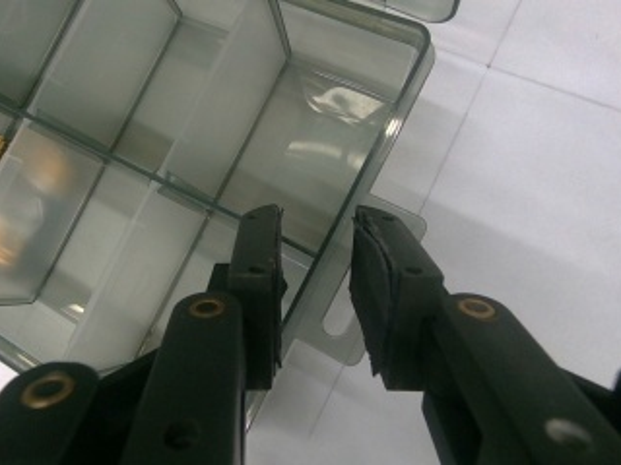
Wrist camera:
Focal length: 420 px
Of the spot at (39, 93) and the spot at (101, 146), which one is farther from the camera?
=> spot at (101, 146)
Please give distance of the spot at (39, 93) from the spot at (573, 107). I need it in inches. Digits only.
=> 6.6
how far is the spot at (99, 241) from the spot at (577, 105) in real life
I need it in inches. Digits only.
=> 6.8
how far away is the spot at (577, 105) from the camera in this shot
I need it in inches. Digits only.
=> 5.6
